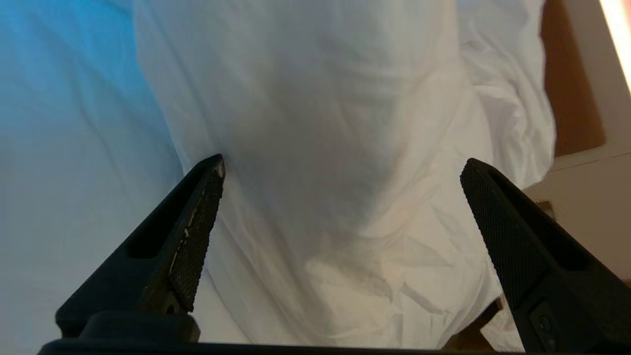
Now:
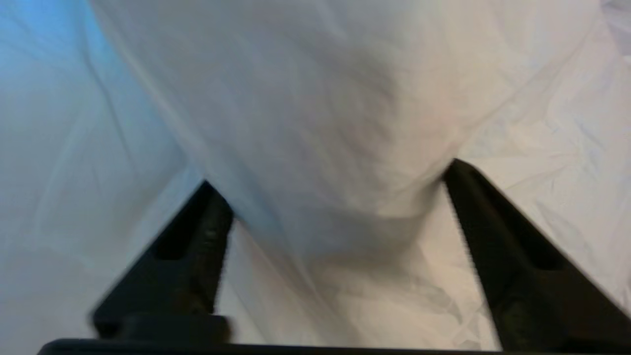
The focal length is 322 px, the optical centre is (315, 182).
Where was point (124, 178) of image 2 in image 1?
[130, 214]
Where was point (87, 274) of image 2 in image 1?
hidden
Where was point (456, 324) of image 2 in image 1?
[387, 297]
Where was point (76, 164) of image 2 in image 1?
[92, 207]
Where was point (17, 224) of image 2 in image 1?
[53, 263]
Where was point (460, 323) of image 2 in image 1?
[389, 296]
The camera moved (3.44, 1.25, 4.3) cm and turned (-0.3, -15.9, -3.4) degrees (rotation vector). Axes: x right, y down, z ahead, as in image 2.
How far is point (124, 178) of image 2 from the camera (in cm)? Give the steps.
In image 1: (130, 214)
Lens distortion: small
Without the rotation = (130, 214) rotated by (0.3, 15.9, 3.4) degrees = (234, 202)
Parallax in x = 234 - 124 = 110 px
Pixels from centre = 234 - 315 = -81 px
Depth = (focal length * move right - pixels from centre * move ahead) / parallax = (322 * 3.44 - (-81) * 4.3) / 110 = (1107.68 - (-348.3)) / 110 = 1455.98 / 110 = 13.2 cm
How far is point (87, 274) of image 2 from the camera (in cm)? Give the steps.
In image 1: hidden, so can't triangulate
Estimated depth: about 12.0 cm
